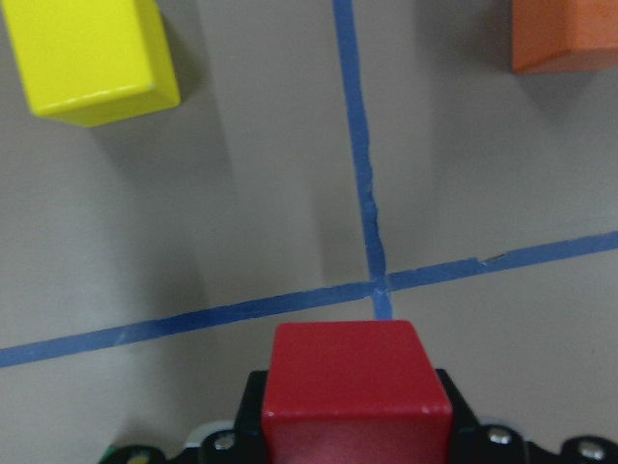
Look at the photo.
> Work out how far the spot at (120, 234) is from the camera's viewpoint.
~216 mm
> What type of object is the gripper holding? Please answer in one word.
Block
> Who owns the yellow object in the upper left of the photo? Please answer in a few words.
The photo cannot tell.
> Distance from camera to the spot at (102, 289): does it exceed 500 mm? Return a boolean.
false
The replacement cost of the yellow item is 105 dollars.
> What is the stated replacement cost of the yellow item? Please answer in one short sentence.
The stated replacement cost is 105 dollars.
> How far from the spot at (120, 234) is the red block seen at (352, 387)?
~145 mm
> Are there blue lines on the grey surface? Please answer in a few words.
Yes, there are.
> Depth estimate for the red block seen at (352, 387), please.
~124 mm
